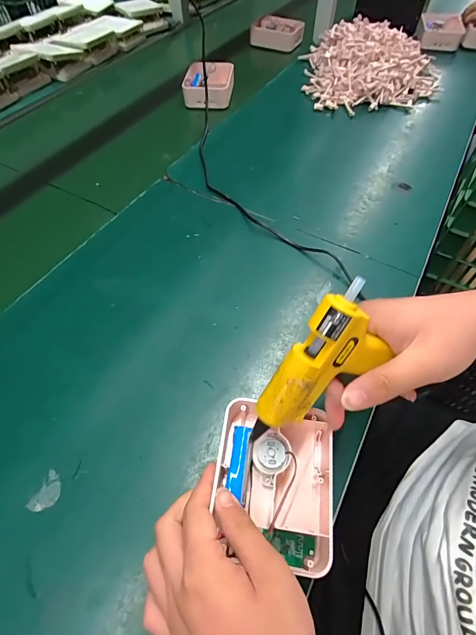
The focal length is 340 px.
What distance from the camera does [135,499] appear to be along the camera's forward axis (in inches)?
12.33

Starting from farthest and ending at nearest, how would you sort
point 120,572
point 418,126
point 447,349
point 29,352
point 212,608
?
point 418,126
point 29,352
point 120,572
point 447,349
point 212,608

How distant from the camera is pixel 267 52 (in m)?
0.924

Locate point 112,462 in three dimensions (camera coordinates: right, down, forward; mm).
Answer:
(-123, 142, 330)

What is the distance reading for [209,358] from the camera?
0.390 meters

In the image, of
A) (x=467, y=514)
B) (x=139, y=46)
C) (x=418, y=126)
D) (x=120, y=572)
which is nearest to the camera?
(x=120, y=572)

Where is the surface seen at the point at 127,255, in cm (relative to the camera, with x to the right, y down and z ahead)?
(-15.5, -8.6, 47.0)

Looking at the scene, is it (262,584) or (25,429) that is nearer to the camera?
(262,584)

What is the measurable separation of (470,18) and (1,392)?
1.295 meters

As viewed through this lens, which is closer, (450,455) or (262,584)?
(262,584)

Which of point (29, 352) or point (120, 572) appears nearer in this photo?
point (120, 572)

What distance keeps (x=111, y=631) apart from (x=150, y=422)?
0.160 m

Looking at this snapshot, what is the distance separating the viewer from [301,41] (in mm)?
929

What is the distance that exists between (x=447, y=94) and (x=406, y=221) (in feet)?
1.561

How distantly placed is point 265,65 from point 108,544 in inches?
45.03

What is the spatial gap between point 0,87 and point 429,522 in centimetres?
106.4

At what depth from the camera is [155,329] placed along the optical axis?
0.415 m

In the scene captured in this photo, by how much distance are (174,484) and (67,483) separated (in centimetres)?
10.0

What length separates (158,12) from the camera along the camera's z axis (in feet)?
3.208

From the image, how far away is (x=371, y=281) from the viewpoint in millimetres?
488

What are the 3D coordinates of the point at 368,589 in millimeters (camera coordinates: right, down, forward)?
(143, 298, 368)

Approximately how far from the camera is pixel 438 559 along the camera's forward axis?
12.43 inches

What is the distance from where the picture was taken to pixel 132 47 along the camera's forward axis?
2.977ft
